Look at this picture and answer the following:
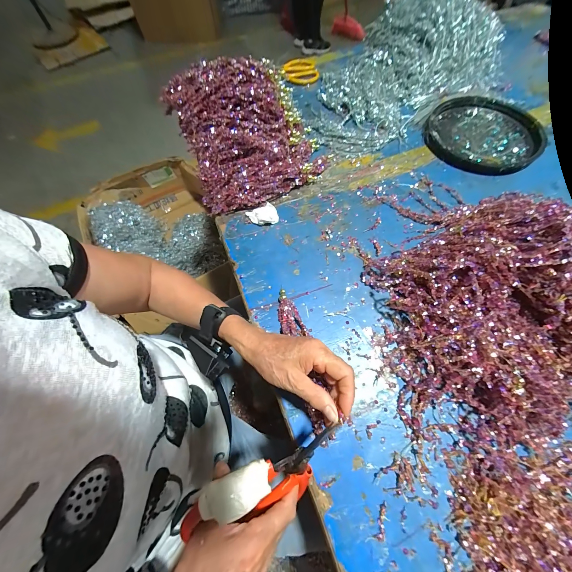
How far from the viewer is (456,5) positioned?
50.0cm

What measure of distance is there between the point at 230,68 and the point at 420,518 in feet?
2.14

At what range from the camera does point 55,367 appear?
17.3 cm

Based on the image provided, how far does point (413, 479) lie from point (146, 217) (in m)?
1.36

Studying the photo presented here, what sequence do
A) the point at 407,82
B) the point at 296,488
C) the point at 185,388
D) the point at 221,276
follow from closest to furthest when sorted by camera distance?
the point at 296,488, the point at 185,388, the point at 407,82, the point at 221,276

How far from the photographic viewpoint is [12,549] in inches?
5.24

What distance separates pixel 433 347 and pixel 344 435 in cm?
15.6

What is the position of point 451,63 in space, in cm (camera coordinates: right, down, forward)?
(37.8, -51.0, 55.0)

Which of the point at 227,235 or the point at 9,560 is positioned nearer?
the point at 9,560

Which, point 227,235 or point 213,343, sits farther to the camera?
point 227,235

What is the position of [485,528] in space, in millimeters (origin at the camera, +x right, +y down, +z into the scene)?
(206, 251, 249)

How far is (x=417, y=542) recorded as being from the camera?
0.831 ft

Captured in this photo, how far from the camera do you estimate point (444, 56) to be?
0.53m

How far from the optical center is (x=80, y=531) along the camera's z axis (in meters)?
0.16

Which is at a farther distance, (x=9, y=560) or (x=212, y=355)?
(x=212, y=355)

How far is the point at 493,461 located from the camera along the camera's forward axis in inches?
10.87

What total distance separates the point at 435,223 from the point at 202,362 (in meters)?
0.44

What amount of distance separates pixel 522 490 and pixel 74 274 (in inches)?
20.65

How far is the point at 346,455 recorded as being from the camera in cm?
28.8

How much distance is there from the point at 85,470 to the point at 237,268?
0.28 m

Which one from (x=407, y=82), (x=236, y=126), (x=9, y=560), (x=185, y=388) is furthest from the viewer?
(x=407, y=82)

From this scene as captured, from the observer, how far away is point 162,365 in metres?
0.33

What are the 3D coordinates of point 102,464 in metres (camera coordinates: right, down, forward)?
(-0.138, 0.134, 0.180)
